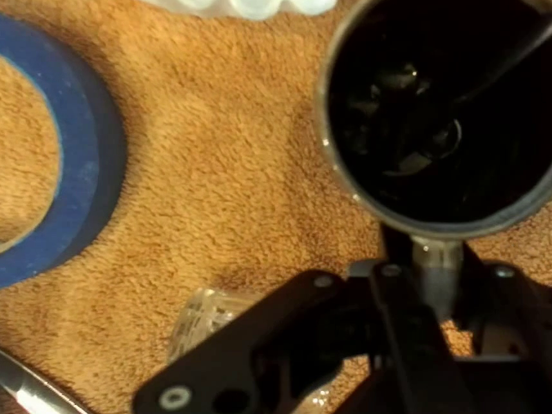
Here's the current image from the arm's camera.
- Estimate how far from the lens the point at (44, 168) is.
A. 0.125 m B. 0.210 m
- B.
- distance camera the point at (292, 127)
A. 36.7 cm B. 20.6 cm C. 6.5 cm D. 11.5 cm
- B.
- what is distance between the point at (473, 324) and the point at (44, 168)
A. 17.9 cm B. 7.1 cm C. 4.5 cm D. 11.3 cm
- A.
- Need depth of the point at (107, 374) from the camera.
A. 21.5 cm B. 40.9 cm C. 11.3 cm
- A.
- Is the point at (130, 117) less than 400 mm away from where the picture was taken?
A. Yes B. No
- A.
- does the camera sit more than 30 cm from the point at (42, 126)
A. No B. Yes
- A.
